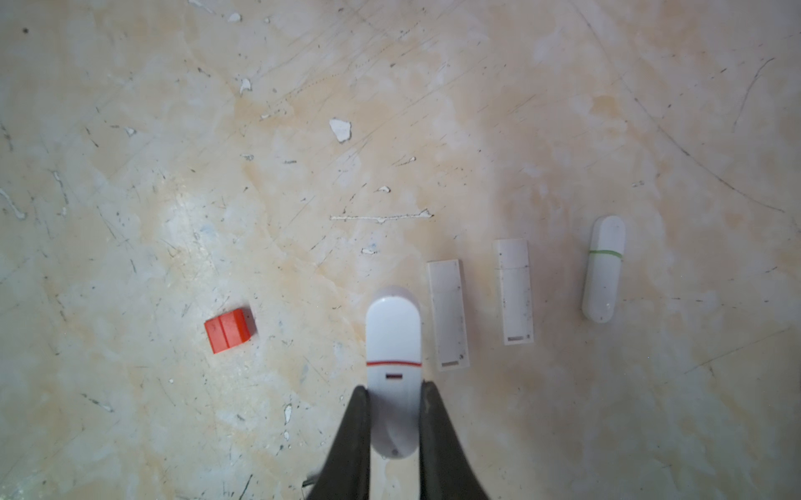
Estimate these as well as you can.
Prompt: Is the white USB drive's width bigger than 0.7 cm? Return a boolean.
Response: True

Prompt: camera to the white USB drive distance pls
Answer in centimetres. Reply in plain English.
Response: The camera sees the white USB drive at a depth of 8.7 cm.

